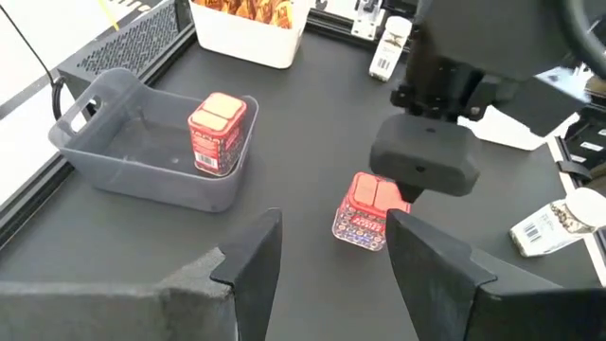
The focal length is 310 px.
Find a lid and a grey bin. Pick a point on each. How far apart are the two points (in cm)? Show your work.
Lid: pixel (585, 202), depth ≈ 34.6 cm
Grey bin: pixel (129, 152), depth ≈ 40.5 cm
Difference across the image ≈ 55.7 cm
Depth difference = 40.5 - 34.6 = 5.9 cm
Straight-line distance = sqrt(difference across the image^2 + depth difference^2) = sqrt(55.7^2 + 5.9^2) = 56.0 cm
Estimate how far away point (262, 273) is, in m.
0.080
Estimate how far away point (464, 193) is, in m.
0.175
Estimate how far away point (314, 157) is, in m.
0.457
